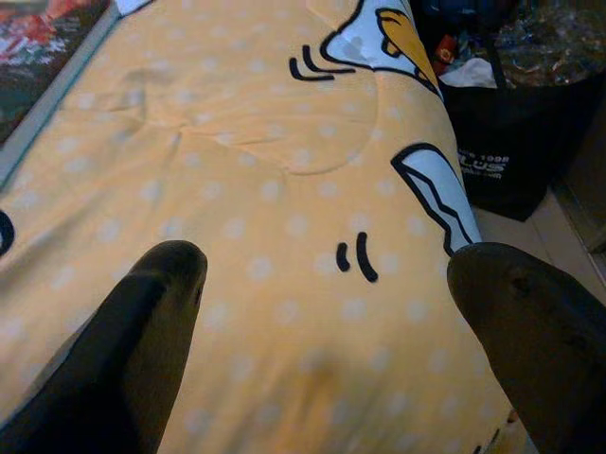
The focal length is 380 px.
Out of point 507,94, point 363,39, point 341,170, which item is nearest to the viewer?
point 341,170

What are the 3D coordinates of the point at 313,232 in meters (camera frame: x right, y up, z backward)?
(0.006, -0.005, -0.194)

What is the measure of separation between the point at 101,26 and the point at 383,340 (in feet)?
0.960

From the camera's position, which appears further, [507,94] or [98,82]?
[507,94]

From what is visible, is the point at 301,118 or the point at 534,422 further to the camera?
the point at 301,118

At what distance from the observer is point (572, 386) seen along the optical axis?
64 mm

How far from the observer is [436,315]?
0.188 metres

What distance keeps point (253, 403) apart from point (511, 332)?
125mm

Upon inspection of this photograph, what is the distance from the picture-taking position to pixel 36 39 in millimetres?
266

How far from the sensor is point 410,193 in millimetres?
216

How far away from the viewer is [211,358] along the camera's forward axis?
17.0 centimetres

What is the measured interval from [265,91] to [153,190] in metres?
0.100

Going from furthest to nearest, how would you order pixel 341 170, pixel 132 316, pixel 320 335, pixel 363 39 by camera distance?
pixel 363 39
pixel 341 170
pixel 320 335
pixel 132 316

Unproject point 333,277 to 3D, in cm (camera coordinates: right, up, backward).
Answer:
(1.5, -2.6, -18.4)

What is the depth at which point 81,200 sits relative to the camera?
198mm

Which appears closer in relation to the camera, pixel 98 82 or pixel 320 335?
pixel 320 335

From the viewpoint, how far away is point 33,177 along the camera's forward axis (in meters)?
0.204

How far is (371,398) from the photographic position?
175 millimetres

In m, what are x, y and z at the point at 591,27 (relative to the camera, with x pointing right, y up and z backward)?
(0.620, 0.418, -0.818)

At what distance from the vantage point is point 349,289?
0.182 metres

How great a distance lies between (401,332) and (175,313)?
0.425 ft

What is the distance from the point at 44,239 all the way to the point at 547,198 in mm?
1155

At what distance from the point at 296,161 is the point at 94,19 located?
0.662ft
